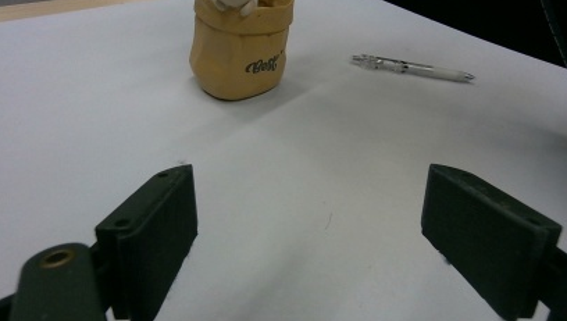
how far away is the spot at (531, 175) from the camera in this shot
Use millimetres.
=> Its depth is about 249 mm.
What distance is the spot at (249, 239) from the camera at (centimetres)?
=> The camera is 17 cm from the spot at (249, 239).
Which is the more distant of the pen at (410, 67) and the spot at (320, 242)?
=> The pen at (410, 67) is the more distant one.
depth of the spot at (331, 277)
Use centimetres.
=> Roughly 16 cm.
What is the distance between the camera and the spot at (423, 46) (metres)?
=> 0.42 m from the camera.
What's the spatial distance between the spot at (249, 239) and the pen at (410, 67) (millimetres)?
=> It comes to 283 mm.
